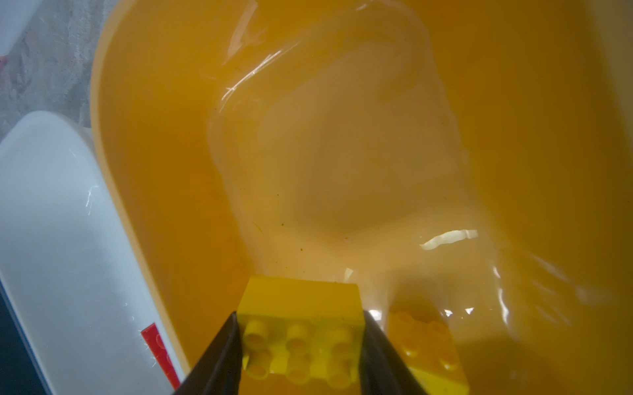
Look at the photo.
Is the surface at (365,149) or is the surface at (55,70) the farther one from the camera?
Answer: surface at (55,70)
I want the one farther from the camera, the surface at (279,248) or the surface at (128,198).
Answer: surface at (279,248)
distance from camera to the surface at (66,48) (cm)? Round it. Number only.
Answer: 19
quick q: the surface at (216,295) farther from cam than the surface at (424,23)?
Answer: Yes.
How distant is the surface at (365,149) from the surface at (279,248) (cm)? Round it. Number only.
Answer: 8
